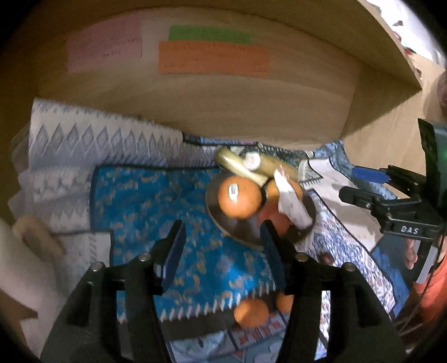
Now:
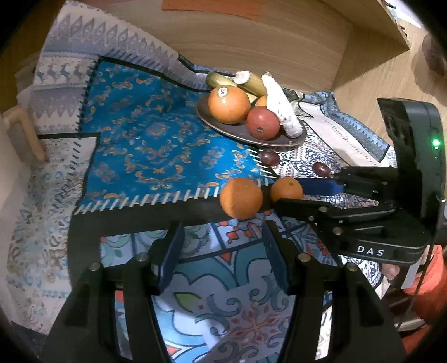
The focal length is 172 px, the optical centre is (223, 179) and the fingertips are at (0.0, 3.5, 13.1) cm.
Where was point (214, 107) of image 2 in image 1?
[225, 206]
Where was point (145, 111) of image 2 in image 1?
[154, 203]
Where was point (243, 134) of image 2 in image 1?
[254, 231]
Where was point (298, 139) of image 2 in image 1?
[306, 230]
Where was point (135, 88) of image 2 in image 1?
[141, 186]
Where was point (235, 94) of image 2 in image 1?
[246, 194]
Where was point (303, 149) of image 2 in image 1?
[311, 235]
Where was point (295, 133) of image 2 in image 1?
[305, 225]
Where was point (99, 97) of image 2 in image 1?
[105, 198]
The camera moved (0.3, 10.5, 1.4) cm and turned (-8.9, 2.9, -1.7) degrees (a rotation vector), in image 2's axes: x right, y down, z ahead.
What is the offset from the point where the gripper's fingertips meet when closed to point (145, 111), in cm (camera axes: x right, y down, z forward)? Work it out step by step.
In image 1: (154, 203)
Lens distortion: too large to triangulate
Estimated depth ≈ 24.0 cm
Right of the camera ≈ -12.6 cm
Down from the camera ≈ -11.0 cm
Offset = (right, down, depth) − fingertips = (-12.6, -11.0, 24.0) − (0.0, 3.5, 13.1) = (-12.6, -14.5, 10.9) cm
Between the fingers? no
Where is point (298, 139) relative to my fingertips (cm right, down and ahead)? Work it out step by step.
In image 1: (306, 230)
Lens distortion: too large to triangulate
Estimated depth ≈ 24.5 cm
Right of the camera ≈ 11.6 cm
Down from the camera ≈ -6.3 cm
Offset = (right, down, depth) − fingertips = (11.6, -6.3, 24.5) − (0.0, 3.5, 13.1) = (11.6, -9.8, 11.4) cm
Between the fingers? no
